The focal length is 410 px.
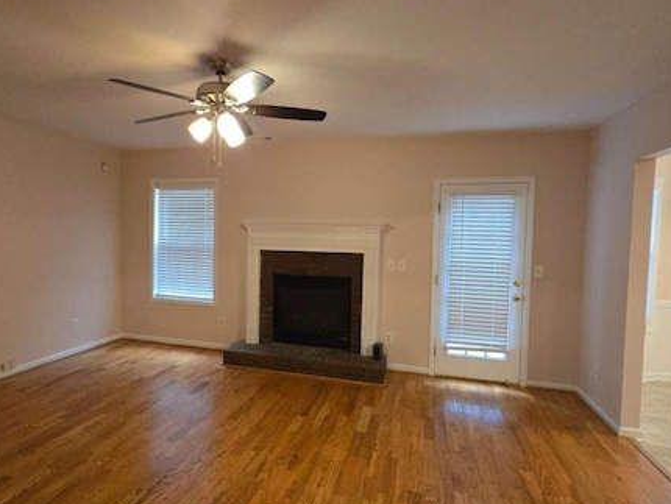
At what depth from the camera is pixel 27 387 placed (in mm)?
3543

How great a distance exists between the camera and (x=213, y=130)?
2.75m

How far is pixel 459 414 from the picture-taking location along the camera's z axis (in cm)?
364

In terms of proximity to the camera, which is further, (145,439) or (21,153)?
(21,153)

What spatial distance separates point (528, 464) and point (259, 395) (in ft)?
7.04

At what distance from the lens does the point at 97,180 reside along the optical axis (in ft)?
15.8

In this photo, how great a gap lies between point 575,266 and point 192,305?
4262mm

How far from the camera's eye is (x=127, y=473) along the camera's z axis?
7.93 ft

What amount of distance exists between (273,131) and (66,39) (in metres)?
2.32

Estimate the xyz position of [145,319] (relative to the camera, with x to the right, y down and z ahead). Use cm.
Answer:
(-256, 90, 526)

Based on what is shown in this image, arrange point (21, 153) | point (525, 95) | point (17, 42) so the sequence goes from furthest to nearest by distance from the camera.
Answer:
point (21, 153)
point (525, 95)
point (17, 42)

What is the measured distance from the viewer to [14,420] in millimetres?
2938

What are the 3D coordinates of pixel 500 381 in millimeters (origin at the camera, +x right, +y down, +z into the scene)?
(1647, 1326, 4453)

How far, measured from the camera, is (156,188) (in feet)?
16.9

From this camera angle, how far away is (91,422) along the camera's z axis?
3009mm

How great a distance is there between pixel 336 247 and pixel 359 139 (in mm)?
1215

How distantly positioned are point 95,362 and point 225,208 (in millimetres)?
2294

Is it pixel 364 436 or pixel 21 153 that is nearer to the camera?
pixel 364 436

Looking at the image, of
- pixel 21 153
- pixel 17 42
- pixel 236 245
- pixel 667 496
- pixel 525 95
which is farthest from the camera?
pixel 236 245

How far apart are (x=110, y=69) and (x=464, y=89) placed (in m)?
2.37

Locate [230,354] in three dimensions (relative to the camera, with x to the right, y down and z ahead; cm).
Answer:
(-120, 115, 448)

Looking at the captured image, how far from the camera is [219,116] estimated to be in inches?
95.3

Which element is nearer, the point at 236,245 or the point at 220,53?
the point at 220,53
